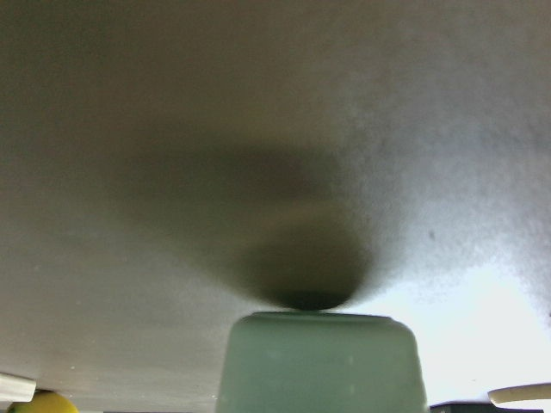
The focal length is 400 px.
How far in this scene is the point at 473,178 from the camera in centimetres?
7.2

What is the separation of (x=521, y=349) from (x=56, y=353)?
0.848 feet

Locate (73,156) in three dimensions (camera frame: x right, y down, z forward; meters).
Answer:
(-0.034, -0.008, 0.067)

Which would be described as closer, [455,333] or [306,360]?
[306,360]

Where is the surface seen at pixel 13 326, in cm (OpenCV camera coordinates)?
(-11.6, 5.3, 17.4)

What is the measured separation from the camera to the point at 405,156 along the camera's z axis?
0.066 metres

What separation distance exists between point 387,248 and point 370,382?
0.032 meters

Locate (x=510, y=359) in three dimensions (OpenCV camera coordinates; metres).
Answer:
(0.139, 0.092, 0.237)

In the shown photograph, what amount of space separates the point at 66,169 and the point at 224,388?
67 mm

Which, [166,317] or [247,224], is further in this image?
[166,317]

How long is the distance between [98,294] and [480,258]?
117 millimetres

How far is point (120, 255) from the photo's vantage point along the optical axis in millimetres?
104

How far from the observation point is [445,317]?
156mm

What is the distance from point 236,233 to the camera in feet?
0.302

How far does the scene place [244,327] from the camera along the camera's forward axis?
0.345ft

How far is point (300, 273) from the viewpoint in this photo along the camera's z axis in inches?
4.47

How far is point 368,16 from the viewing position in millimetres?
44

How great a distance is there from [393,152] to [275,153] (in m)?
0.019

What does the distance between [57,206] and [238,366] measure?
0.058 m

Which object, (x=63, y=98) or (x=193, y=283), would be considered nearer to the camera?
(x=63, y=98)

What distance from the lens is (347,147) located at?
6.4 centimetres

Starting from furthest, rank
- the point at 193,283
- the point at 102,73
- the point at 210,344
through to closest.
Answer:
the point at 210,344
the point at 193,283
the point at 102,73

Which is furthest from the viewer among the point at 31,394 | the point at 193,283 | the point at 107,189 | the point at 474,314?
the point at 31,394
